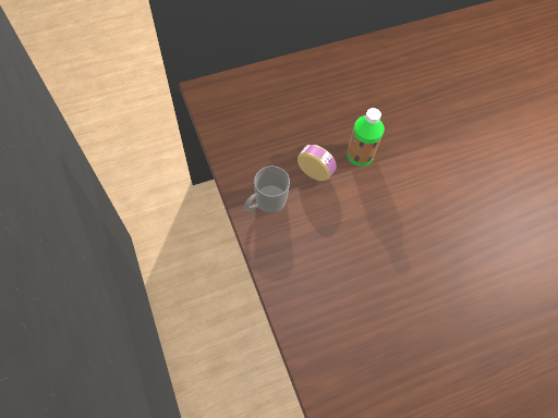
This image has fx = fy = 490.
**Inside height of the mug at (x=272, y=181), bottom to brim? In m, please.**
approx. 0.08 m

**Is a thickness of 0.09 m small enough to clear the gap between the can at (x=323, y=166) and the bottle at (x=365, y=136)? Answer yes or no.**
no

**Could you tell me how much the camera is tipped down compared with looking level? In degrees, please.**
approx. 63 deg

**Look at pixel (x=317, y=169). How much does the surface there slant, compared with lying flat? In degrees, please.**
approx. 89 deg

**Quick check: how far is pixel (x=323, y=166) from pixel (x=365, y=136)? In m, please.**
approx. 0.11 m

